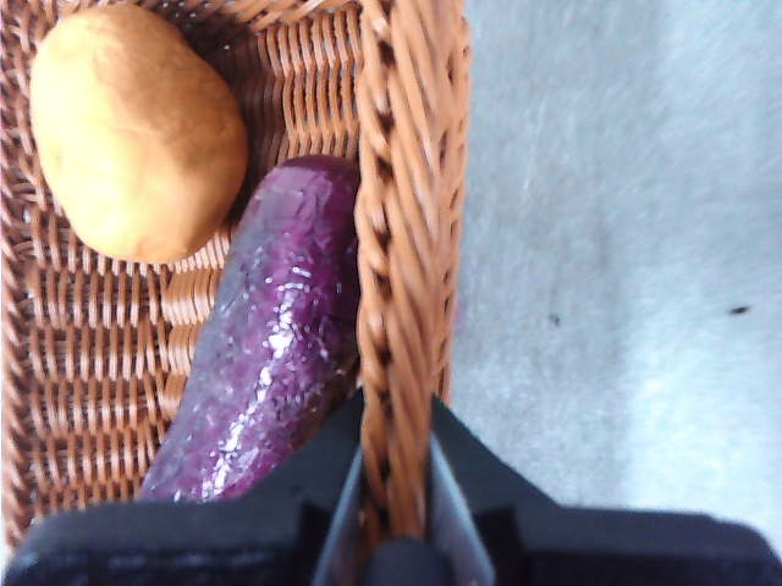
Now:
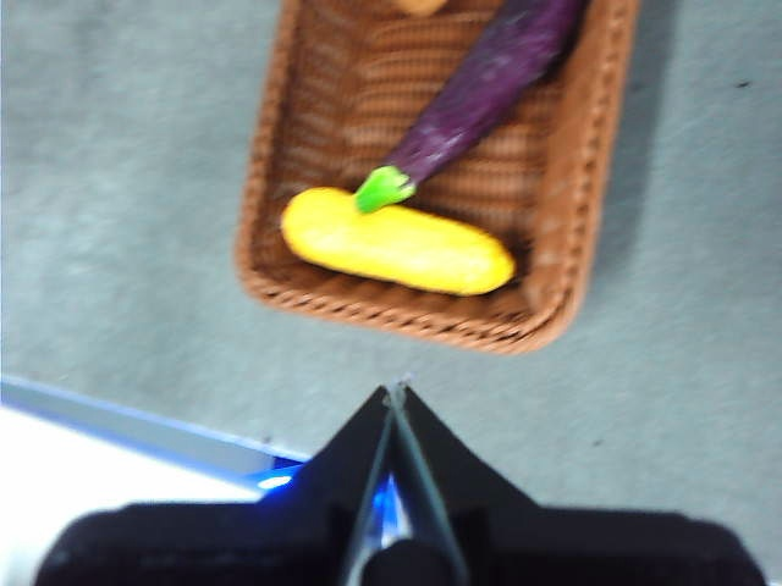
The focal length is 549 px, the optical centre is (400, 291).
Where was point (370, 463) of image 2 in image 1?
on the gripper
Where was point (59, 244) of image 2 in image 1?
out of view
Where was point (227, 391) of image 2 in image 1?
out of view
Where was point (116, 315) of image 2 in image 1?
out of view
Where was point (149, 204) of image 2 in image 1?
out of view
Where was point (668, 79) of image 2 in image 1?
[622, 300]
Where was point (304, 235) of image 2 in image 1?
out of view
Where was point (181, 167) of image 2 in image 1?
hidden
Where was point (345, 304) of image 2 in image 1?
out of view
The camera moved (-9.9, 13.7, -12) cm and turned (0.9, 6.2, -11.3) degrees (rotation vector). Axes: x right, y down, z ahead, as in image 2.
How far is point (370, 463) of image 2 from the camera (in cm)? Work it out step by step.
Match in image 1: it moves with the camera, so can't triangulate
Estimated depth ~ 9.0 cm
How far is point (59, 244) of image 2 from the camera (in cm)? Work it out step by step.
Match in image 1: out of view, so can't triangulate
Estimated depth ~ 44.5 cm
